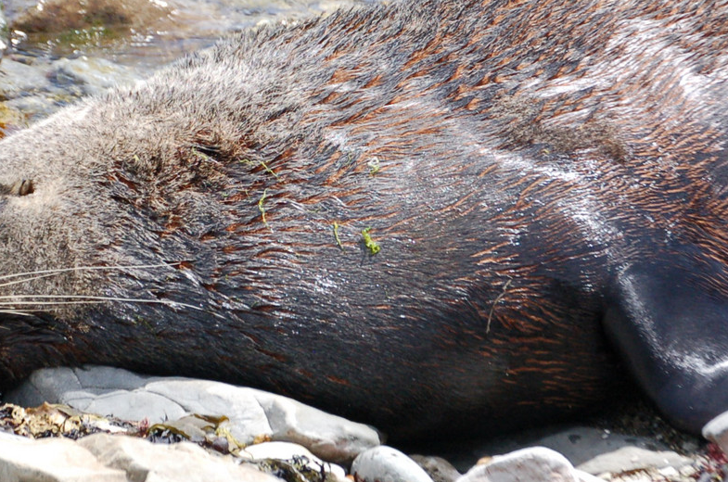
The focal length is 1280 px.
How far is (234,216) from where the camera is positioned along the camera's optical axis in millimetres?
4243

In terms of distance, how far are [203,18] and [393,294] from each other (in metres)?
4.39

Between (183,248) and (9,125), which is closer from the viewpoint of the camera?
(183,248)

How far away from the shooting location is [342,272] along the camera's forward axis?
13.6 feet

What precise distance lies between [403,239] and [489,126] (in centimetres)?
55

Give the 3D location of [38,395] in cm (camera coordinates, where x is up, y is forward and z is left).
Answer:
(-51, 425, 107)

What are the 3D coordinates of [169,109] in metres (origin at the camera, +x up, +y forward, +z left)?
(0.48, 4.63, 0.71)

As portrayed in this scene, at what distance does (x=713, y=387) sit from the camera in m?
3.79

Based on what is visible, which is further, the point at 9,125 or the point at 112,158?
the point at 9,125

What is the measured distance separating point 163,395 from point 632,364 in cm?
147

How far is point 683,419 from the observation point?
3.81 metres

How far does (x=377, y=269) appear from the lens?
4130 mm

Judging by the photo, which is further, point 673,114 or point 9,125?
point 9,125

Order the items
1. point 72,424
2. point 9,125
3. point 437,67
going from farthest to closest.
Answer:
point 9,125, point 437,67, point 72,424

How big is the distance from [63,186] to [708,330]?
222cm

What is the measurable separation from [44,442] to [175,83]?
192 cm

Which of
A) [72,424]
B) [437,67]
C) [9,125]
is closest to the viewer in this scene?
[72,424]

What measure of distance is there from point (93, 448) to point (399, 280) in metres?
1.25

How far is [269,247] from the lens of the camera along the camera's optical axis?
13.7ft

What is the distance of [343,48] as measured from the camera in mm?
4775

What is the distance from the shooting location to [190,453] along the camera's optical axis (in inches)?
124

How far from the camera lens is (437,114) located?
446 centimetres

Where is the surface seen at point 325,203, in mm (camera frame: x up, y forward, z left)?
(125, 4229, 129)
